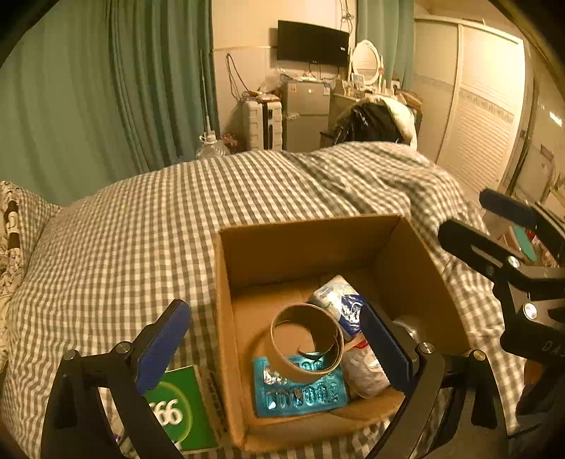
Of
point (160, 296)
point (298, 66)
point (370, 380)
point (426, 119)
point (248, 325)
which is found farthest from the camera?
point (426, 119)

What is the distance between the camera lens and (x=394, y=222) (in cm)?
24.0

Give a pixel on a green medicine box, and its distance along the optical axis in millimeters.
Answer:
(177,413), 122 millimeters

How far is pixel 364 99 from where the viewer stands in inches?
40.57

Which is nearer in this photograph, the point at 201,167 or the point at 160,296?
the point at 160,296

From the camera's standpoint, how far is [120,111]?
133.0 cm

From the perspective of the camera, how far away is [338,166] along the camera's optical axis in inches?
19.48

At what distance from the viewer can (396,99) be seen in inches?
41.18

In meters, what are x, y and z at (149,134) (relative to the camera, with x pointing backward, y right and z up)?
(-1.640, -1.187, 1.022)

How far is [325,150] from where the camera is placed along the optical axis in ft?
1.911

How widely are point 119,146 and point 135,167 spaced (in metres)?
0.366

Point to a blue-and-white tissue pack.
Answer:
(339, 300)

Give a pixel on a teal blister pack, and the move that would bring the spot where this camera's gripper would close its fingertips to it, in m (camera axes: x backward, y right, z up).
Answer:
(301,392), offset (-0.056, 0.028, -0.122)

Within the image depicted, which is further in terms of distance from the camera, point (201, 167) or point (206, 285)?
point (201, 167)

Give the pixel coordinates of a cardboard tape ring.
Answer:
(306,343)

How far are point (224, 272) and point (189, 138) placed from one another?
2.079m

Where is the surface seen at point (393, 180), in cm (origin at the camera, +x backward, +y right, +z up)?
(-41.8, 26.6, 13.7)

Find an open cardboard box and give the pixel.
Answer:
(318,223)

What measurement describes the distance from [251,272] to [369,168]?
0.408m

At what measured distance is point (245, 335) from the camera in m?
0.237

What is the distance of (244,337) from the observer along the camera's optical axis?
0.235m

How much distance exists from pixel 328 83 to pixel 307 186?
163.4cm
